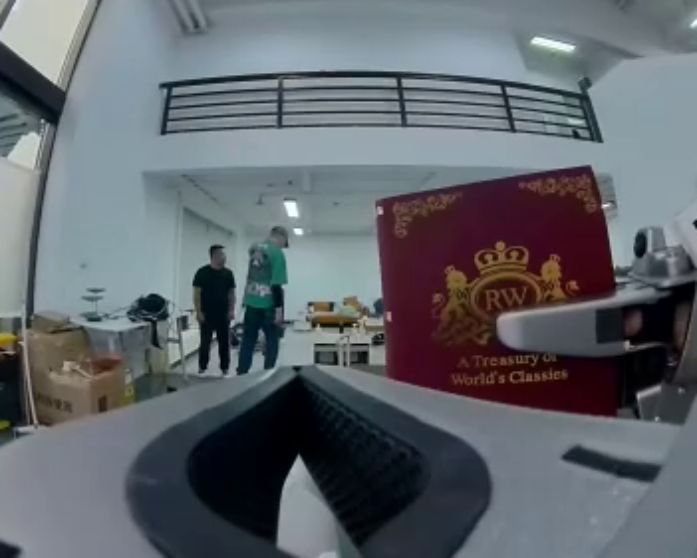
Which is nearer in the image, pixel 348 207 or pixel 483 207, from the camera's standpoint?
pixel 483 207

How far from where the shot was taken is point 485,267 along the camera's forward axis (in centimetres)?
21.2

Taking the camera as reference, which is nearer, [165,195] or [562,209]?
[562,209]

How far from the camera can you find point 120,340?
2.174 m

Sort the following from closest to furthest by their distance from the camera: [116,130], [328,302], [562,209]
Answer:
[562,209], [116,130], [328,302]

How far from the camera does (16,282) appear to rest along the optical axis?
1569 mm

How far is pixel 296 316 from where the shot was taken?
7.603 m

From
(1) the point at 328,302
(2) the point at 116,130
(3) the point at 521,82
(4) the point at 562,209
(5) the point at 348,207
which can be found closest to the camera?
(4) the point at 562,209

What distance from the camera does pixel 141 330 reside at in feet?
9.228

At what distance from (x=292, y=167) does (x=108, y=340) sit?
2498 mm

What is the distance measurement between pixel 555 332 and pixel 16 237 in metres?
3.074

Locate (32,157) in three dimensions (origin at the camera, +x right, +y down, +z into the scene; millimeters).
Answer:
(-2694, -937, 1566)

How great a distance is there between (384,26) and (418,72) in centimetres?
95.4

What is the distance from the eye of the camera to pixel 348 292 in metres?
7.704

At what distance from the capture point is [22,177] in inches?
58.40

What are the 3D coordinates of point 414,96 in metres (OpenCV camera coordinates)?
(0.923, -2.293, 3.423)

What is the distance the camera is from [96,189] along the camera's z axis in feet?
7.032

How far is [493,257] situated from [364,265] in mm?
7429

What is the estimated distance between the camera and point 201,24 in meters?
3.042

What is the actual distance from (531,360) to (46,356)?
2.430 metres

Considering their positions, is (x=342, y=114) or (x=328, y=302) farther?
(x=328, y=302)

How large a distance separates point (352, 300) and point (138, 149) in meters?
5.959

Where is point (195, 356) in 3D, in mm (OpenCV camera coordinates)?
(-2520, 1398, 4684)
